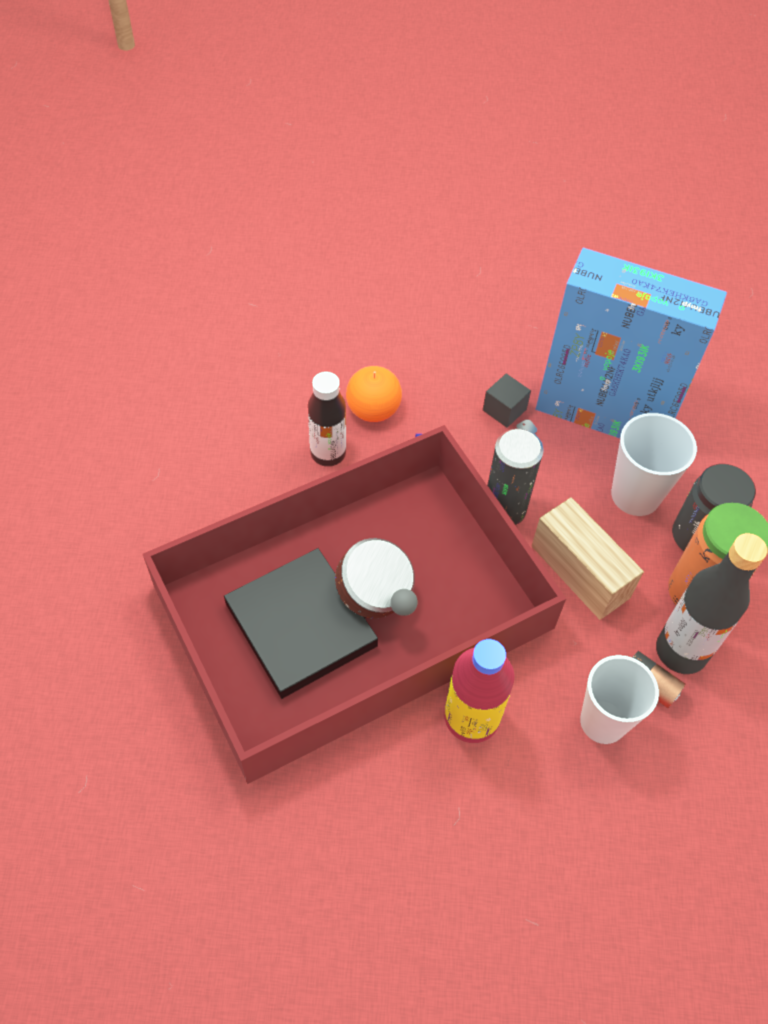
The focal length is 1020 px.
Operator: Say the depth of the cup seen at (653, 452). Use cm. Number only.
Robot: 123
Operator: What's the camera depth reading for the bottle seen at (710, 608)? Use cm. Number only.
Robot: 101
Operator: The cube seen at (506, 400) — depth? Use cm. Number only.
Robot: 128
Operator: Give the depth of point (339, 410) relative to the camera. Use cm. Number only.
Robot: 119
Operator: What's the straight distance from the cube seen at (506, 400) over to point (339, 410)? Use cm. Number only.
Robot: 23
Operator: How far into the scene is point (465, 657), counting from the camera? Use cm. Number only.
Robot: 100
